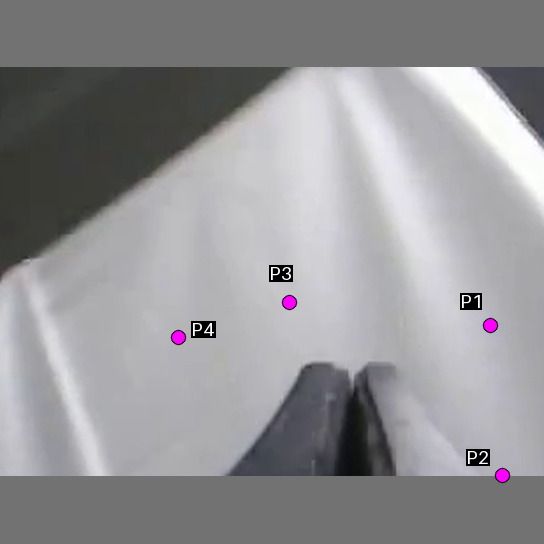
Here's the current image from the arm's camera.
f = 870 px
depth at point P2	78 centimetres
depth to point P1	76 centimetres
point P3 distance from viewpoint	79 centimetres
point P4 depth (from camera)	85 centimetres
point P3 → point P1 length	18 centimetres
